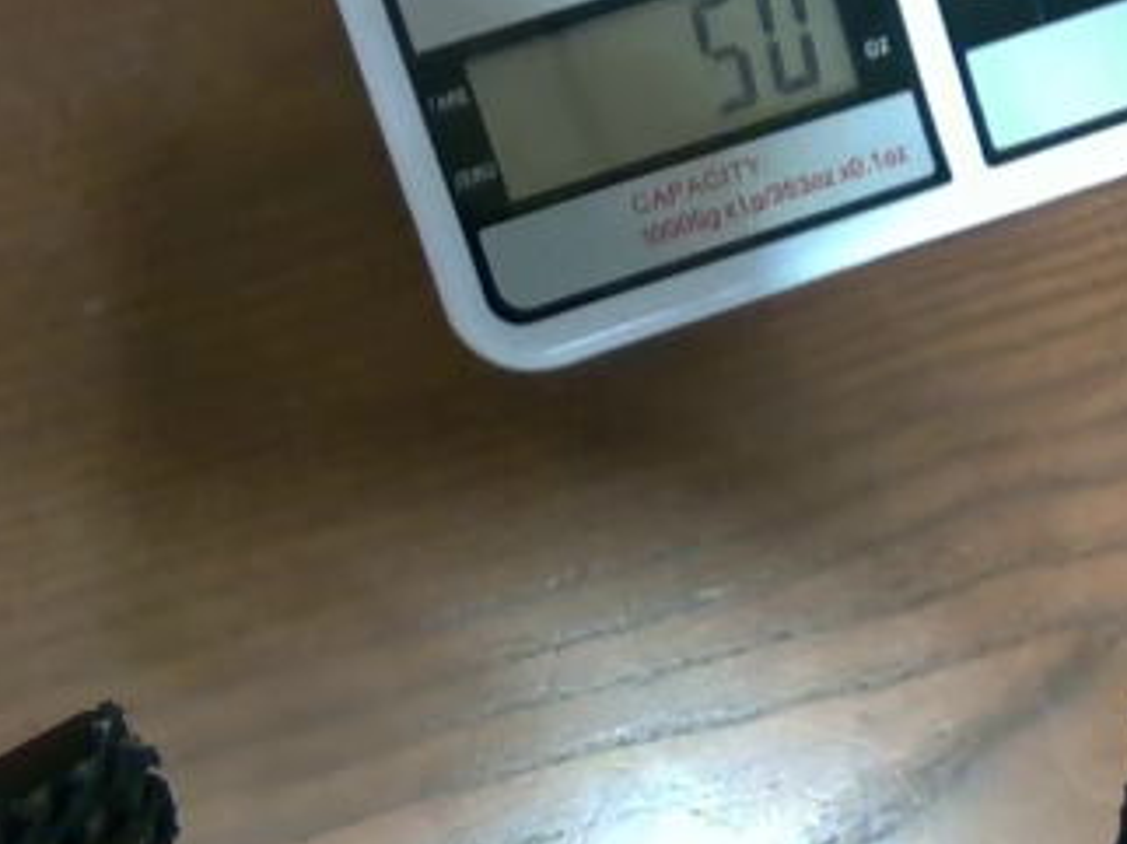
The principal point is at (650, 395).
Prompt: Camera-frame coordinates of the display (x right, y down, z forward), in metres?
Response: [0.009, -0.046, 0.154]

